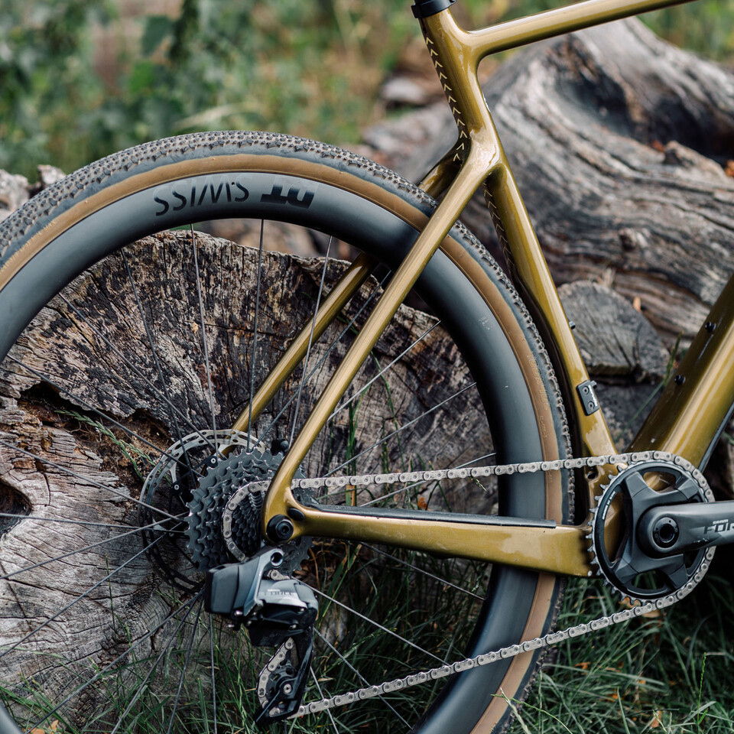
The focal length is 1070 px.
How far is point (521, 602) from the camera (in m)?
1.347
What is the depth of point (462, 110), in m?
1.319
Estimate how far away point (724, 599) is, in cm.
168.9
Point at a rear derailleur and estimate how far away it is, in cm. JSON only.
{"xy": [268, 625], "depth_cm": 122.2}
